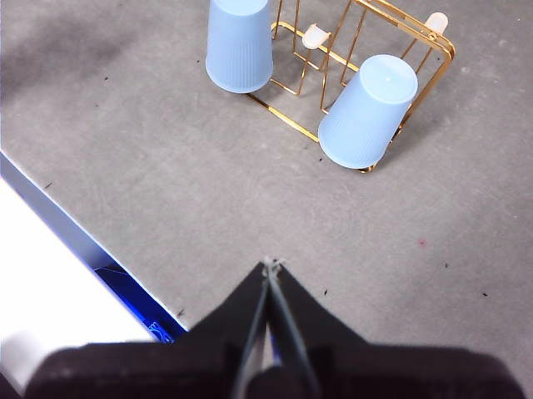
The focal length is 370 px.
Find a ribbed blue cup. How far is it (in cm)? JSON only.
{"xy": [239, 64], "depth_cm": 39.8}
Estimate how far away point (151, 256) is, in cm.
42.5
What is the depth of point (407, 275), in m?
0.439
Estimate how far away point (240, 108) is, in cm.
49.5
